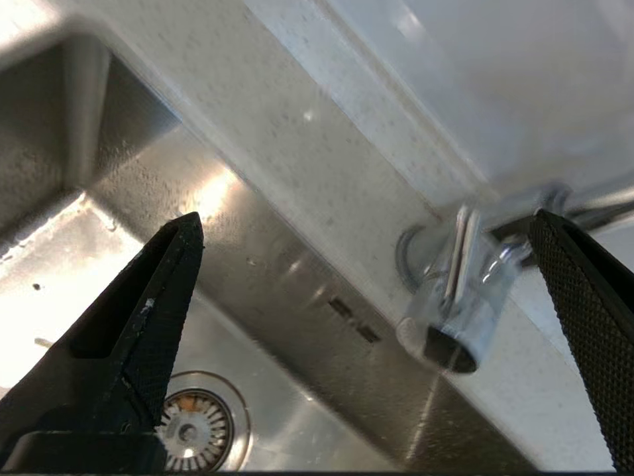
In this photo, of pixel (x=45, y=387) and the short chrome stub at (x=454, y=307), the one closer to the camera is pixel (x=45, y=387).
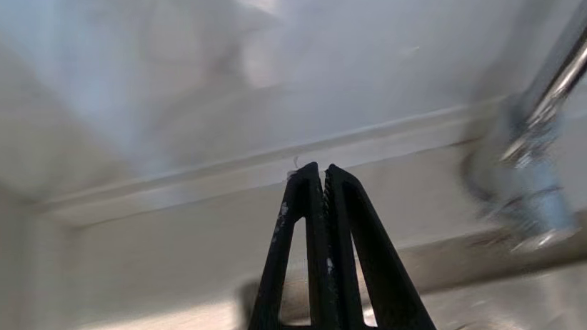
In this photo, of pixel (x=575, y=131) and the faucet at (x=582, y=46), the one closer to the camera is the faucet at (x=582, y=46).
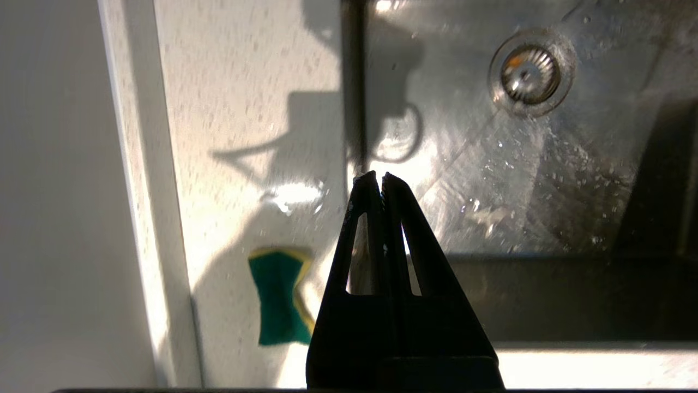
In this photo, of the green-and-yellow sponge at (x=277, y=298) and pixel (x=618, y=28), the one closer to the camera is the green-and-yellow sponge at (x=277, y=298).
